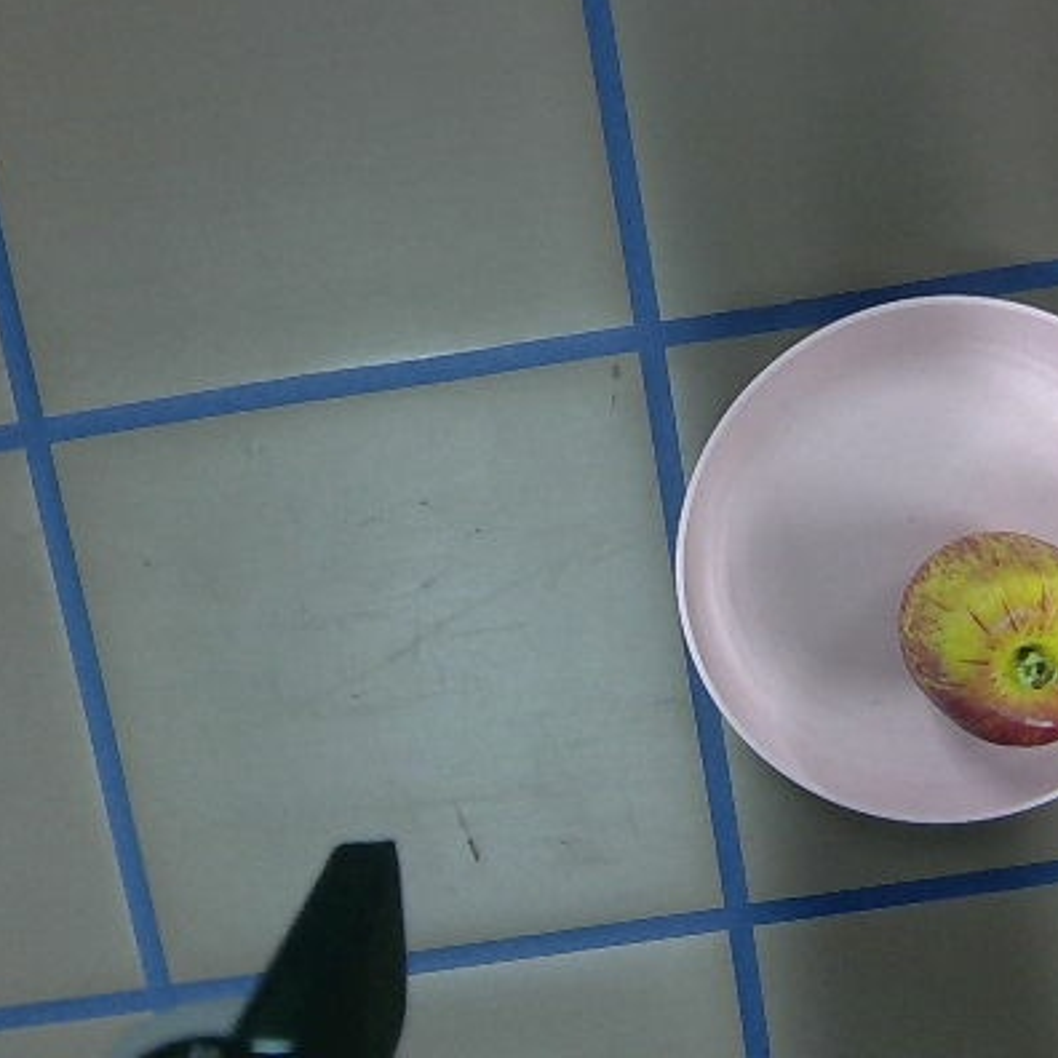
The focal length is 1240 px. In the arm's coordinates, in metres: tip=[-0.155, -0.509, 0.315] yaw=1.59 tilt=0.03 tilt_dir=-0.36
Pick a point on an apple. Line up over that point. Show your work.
Apple: at (1008, 637)
Spot straight below the gripper: (718, 468)
Offset right in the picture ≈ 0.095 m
Offset up in the picture ≈ -0.049 m
Picture right, in the arm's axes = (cos(yaw), sin(yaw)) = (cos(1.59), sin(1.59)) = (-0.019, 1.000)
Picture up, in the arm's axes = (-sin(yaw), cos(yaw)) = (-1.000, -0.019)
Move = offset right · picture right + offset up · picture up = 0.095 · (-0.019, 1.000) + (-0.049) · (-1.000, -0.019) = (0.047, 0.096) m
New position = tip + move = (-0.155, -0.509) + (0.047, 0.096) = (-0.108, -0.413) m
Distance to move = √(0.047² + 0.096²) = 0.107 m
Lined up already (within 0.02 m)? 0.107 ≥ 0.02, so no
